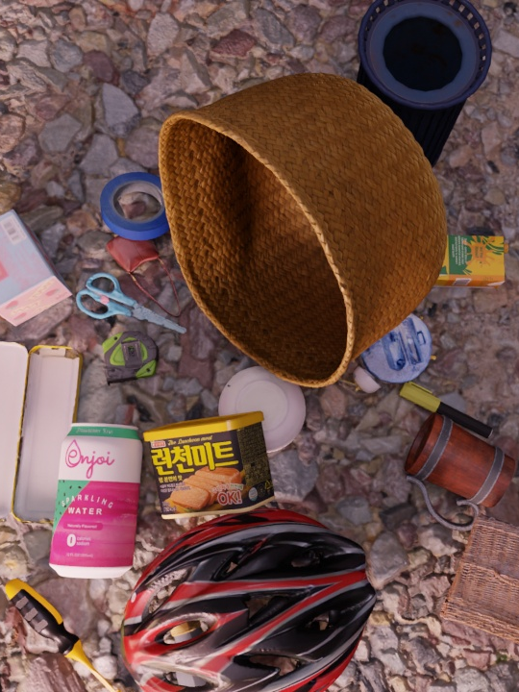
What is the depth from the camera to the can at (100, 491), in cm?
98.8
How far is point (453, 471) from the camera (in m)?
1.012
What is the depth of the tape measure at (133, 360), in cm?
104.4
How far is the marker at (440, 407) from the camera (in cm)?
109.0
